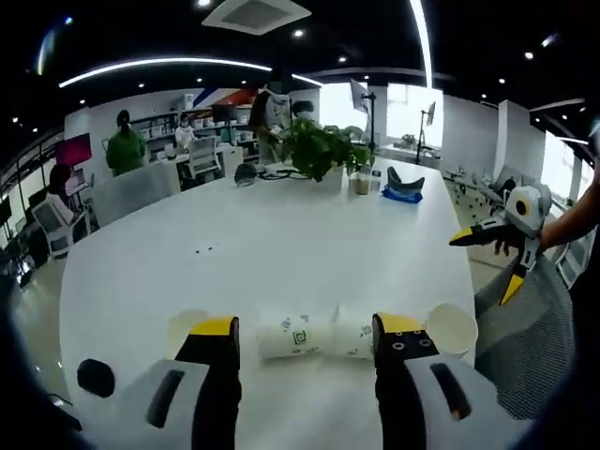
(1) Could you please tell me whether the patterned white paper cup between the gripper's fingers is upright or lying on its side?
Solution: It is lying on its side.
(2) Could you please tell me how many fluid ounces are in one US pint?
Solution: 16 fluid ounces
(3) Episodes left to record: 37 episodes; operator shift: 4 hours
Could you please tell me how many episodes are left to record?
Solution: 37 episodes
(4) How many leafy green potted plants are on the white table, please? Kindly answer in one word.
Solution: One
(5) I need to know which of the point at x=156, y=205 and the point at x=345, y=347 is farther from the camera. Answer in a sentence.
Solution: The point at x=156, y=205 is further.
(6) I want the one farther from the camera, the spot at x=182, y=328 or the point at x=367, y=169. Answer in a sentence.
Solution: The point at x=367, y=169 is deeper.
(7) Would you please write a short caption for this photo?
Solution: Robotic gripper at work in a busy office
